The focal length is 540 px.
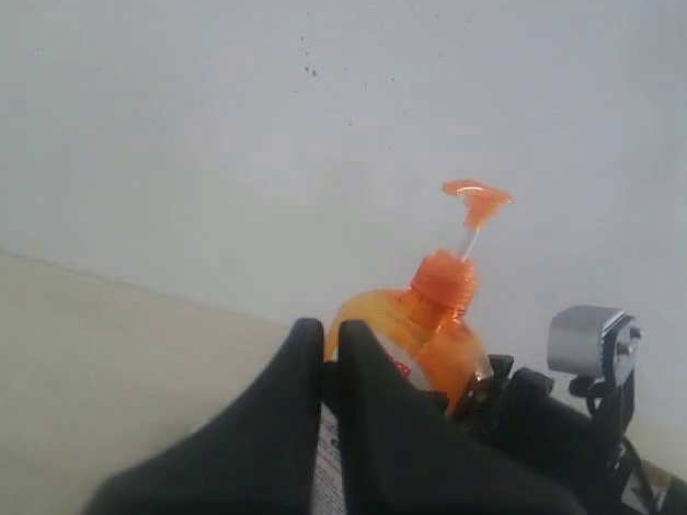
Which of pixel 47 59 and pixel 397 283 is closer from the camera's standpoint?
pixel 47 59

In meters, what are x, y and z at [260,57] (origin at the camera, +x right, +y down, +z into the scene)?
(-0.090, -0.216, 0.575)

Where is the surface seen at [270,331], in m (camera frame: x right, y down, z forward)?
(-0.093, 0.093, 0.684)

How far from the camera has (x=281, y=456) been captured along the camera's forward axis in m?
0.063

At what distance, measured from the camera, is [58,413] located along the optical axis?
1.399 feet

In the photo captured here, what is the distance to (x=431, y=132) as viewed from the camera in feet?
2.072

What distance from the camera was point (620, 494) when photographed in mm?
286

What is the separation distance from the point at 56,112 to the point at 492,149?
0.489 meters

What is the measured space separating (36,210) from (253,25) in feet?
1.027

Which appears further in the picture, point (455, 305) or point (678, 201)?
point (678, 201)

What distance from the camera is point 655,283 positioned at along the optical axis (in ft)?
2.460

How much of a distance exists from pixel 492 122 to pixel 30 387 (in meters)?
0.538

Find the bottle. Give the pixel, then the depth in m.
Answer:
(419, 323), 0.309 m

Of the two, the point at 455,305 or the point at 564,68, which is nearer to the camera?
the point at 455,305

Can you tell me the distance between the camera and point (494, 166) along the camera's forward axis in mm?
656

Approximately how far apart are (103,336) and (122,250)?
12.5 centimetres

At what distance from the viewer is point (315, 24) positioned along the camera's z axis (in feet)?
1.871

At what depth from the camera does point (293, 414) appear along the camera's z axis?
7.6cm
